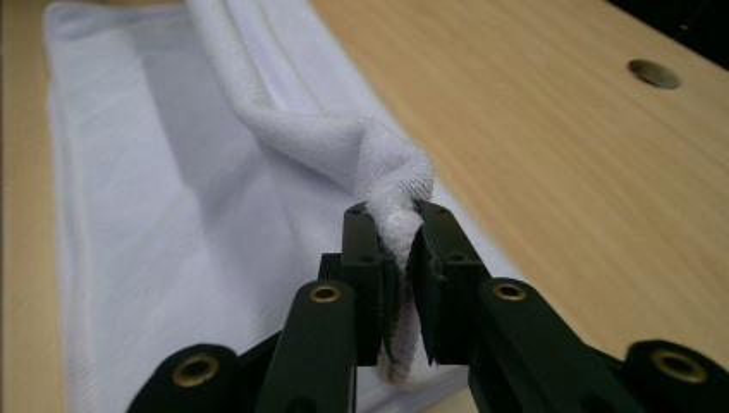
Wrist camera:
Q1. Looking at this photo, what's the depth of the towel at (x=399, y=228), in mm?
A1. Looks like 90 millimeters.

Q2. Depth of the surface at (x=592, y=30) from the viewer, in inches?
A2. Close to 15.9 inches.

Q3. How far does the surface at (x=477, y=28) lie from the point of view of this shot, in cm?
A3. Estimated at 37.7 centimeters.

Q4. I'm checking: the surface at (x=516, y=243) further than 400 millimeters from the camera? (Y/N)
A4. N.

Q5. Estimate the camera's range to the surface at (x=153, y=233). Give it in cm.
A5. 20.1 centimeters from the camera.

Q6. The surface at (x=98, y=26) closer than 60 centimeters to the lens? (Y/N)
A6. Y.

